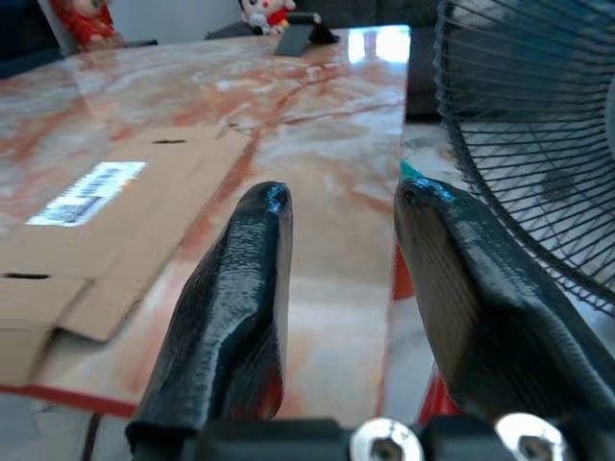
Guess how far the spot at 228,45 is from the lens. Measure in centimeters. Around 81.2 centimeters.
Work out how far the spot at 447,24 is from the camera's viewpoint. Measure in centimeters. Around 22.2 centimeters.
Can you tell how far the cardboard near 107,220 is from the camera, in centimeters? Around 27.9 centimeters.
